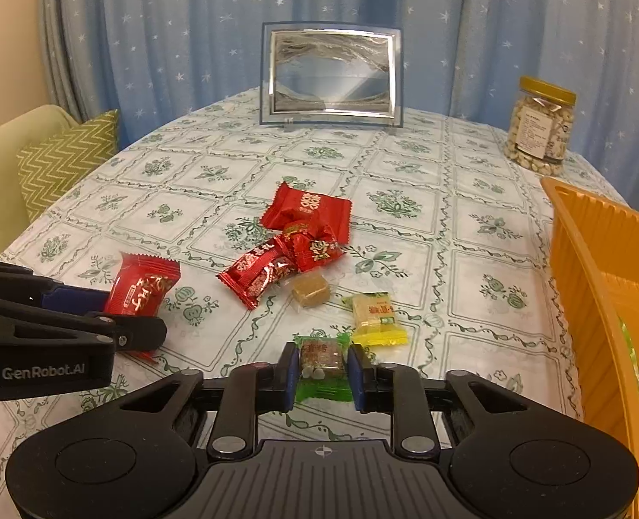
Prompt: Need the farther of point x=129, y=327 and point x=76, y=186 from the camera.
Response: point x=76, y=186

Prompt: Is point x=362, y=159 or point x=344, y=500 the nearer one?
Response: point x=344, y=500

Prompt: How far is point x=231, y=17 from where the picture was taken?
Response: roughly 64.4 cm

Prompt: Any idea how far point x=344, y=500 is from point x=129, y=327?
Response: roughly 13.8 cm

Prompt: Give the 3D distance separating point x=231, y=17 and point x=428, y=348.
Response: roughly 87.7 cm

Prompt: dist point x=362, y=159 to point x=76, y=186?
Response: roughly 40.9 cm

Prompt: Can you tell how far point x=561, y=280 is from the camera?
Response: roughly 19.6 cm

Prompt: Find the depth of point x=428, y=348.
Response: roughly 17.5 cm

